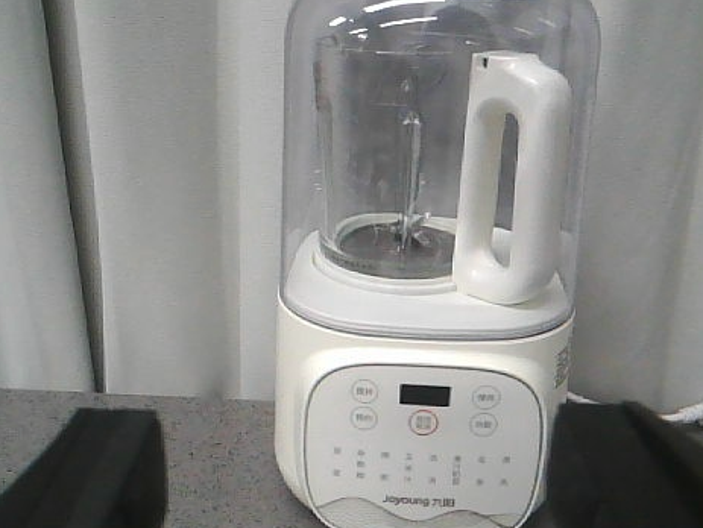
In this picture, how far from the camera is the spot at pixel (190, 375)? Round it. 68 cm
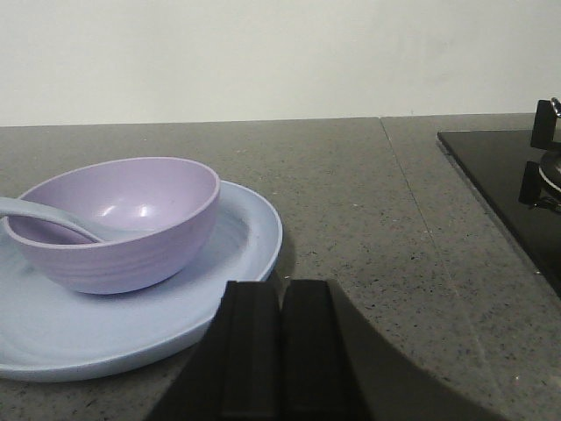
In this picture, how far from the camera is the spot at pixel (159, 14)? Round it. 62 cm
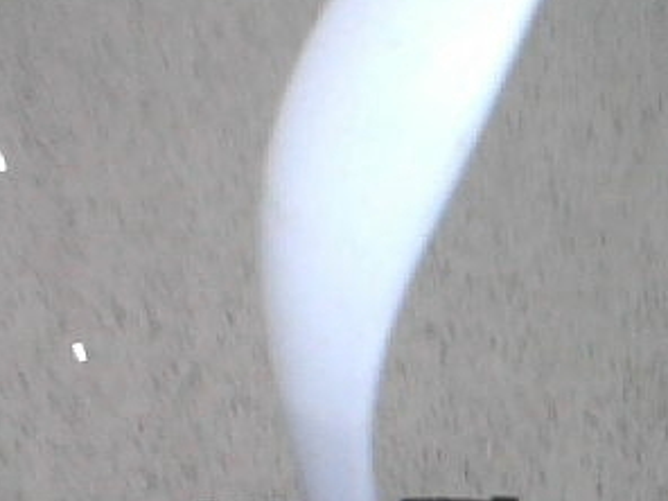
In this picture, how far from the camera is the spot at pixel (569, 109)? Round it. 53 cm
